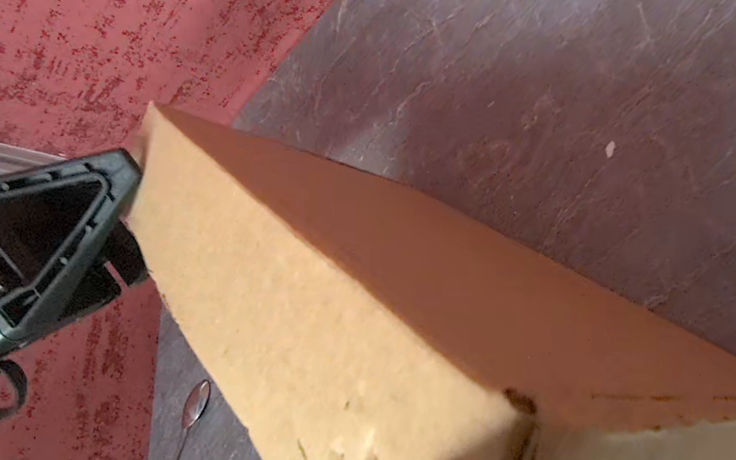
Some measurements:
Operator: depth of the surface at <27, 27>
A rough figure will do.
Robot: 64 centimeters, roughly.
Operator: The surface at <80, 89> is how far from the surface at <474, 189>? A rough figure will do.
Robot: About 54 centimeters, straight-line.
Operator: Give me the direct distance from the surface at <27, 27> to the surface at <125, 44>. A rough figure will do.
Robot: About 8 centimeters apart.
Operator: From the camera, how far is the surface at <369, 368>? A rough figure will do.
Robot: The camera is 11 centimeters from the surface at <369, 368>.
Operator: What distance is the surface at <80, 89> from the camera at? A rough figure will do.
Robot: Depth: 73 centimeters.
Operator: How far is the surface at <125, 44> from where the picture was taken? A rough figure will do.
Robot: 66 centimeters from the camera.
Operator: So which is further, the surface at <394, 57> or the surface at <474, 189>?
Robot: It would be the surface at <394, 57>.
